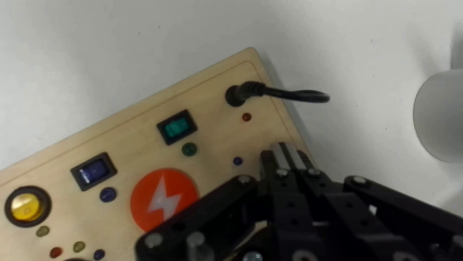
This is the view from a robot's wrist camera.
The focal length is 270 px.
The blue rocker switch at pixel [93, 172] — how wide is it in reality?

1.4 centimetres

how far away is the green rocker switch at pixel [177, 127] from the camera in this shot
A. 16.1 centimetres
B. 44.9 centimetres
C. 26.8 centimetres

A

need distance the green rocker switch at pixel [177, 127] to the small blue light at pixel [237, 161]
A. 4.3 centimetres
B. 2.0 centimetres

A

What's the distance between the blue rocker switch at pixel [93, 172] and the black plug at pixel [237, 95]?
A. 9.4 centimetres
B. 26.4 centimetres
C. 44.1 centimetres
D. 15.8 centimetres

A

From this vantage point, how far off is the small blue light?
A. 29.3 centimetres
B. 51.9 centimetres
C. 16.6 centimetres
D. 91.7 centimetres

C

